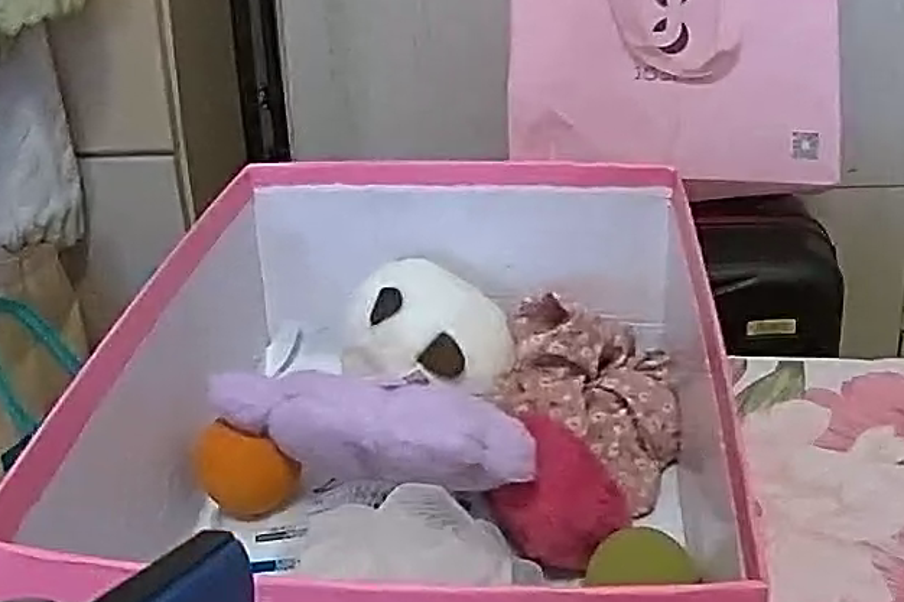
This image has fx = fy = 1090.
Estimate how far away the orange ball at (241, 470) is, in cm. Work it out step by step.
Actual size: about 4.1 cm
Endpoints: (202, 431), (280, 509)
Size in the image = sqrt((280 - 202)^2 + (509 - 431)^2) = 110 px
Distance from the camera = focal length * actual size / size in the image = 1090 * 4.1 / 110 = 40.6 cm
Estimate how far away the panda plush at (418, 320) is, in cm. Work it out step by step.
Actual size: about 7.0 cm
Endpoints: (349, 310), (510, 334)
Size in the image = sqrt((510 - 349)^2 + (334 - 310)^2) = 163 px
Distance from the camera = focal length * actual size / size in the image = 1090 * 7.0 / 163 = 46.8 cm
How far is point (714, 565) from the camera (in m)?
0.33
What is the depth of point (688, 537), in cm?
40.7
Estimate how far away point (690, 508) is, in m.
0.39
